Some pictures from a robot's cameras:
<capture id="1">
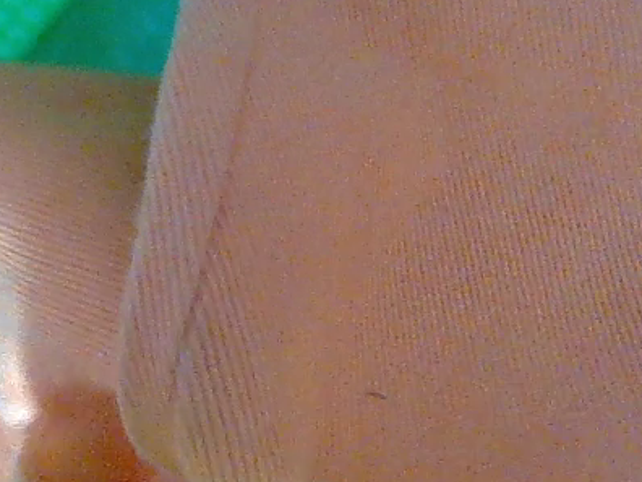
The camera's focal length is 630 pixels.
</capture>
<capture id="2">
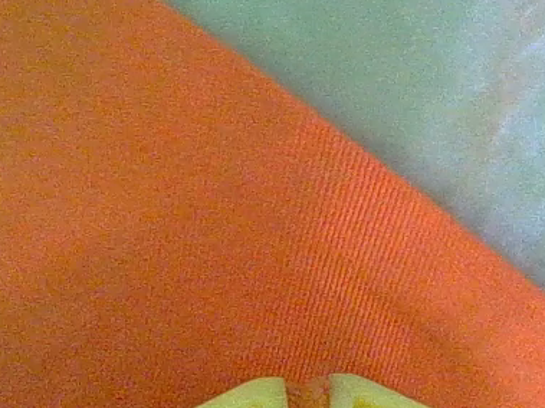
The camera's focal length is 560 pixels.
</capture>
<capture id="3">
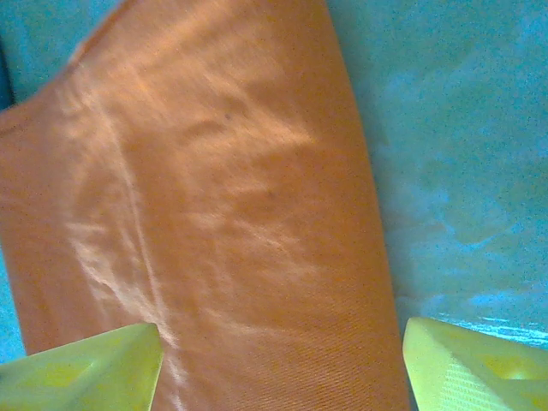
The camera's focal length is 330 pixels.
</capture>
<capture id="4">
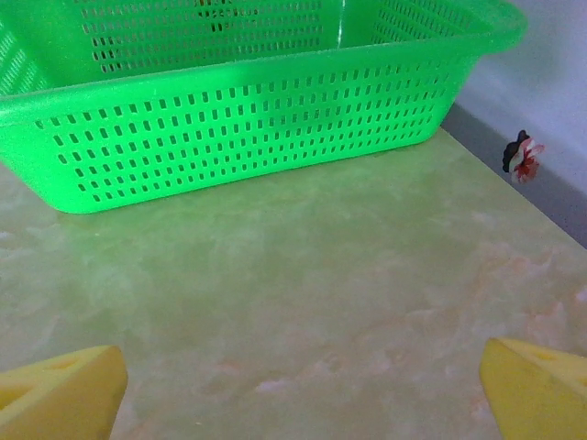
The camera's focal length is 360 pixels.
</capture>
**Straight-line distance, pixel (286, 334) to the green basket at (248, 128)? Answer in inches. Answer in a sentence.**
Going straight from pixel (286, 334) to the green basket at (248, 128) covers 5 inches.

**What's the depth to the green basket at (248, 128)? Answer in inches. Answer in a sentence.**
Measured from the camera, the green basket at (248, 128) is 9 inches away.

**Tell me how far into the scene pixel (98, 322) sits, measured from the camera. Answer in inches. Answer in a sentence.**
From the viewpoint of this photo, pixel (98, 322) is 7 inches away.

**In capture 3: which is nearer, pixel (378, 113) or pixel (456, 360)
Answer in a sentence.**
In the depth comparison of pixel (378, 113) and pixel (456, 360), the closer one is pixel (456, 360).

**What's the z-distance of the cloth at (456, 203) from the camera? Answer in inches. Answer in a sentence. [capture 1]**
The estimated depth of the cloth at (456, 203) from the camera is 6 inches.

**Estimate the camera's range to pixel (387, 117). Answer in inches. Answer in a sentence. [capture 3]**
Looking through the camera, pixel (387, 117) is about 6 inches away.

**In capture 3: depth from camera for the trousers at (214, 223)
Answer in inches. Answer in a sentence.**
The z-distance from the camera to the trousers at (214, 223) is 7 inches.

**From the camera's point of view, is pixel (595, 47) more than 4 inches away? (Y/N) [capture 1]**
Y

